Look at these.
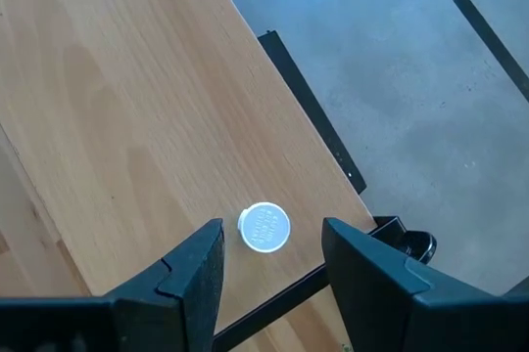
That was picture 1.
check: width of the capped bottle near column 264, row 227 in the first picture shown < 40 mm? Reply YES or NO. YES
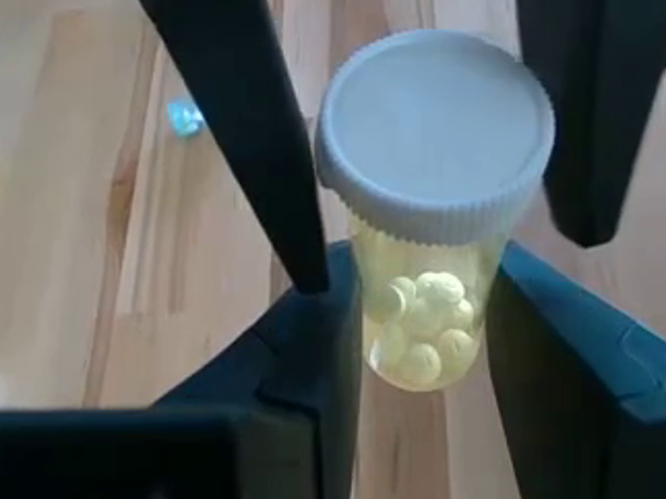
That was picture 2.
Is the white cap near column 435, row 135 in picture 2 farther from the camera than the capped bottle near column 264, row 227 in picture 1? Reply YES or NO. NO
